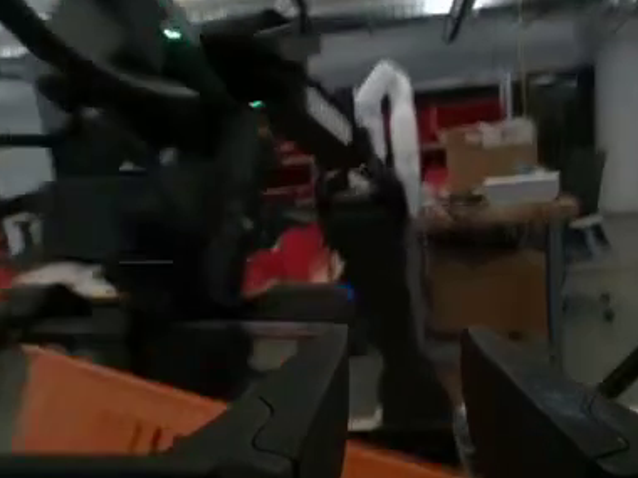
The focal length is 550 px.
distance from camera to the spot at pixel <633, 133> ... 5125 mm
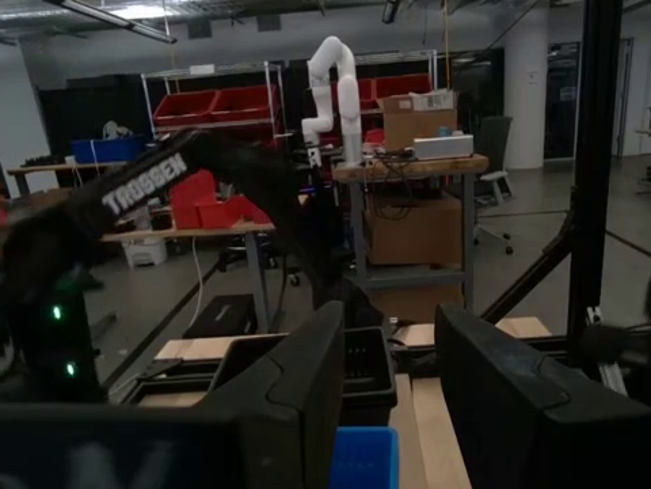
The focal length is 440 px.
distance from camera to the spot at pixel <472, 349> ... 79 mm
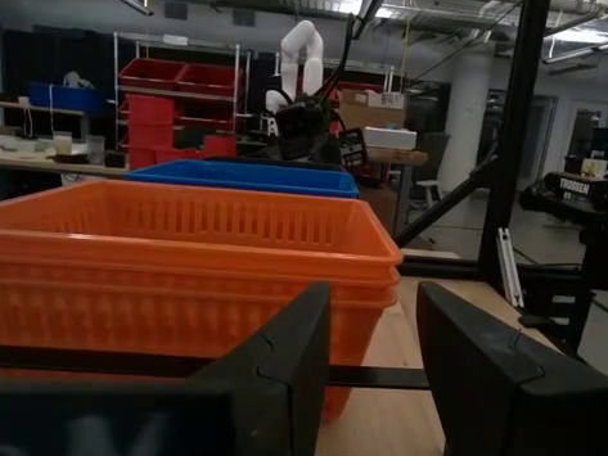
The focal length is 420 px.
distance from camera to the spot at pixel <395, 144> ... 2304 mm
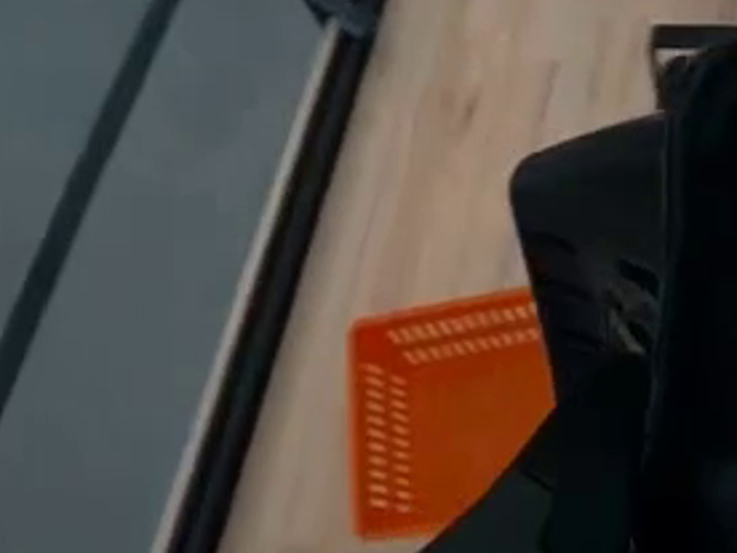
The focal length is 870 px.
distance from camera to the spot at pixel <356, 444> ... 455 mm
